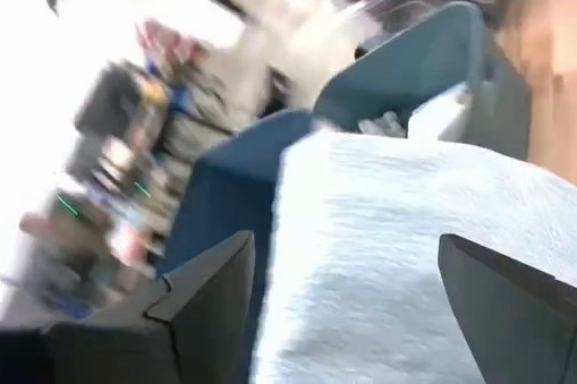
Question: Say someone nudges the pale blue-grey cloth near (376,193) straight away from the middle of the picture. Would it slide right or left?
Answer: Right.

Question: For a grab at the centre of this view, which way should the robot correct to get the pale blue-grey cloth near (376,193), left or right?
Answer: Right.

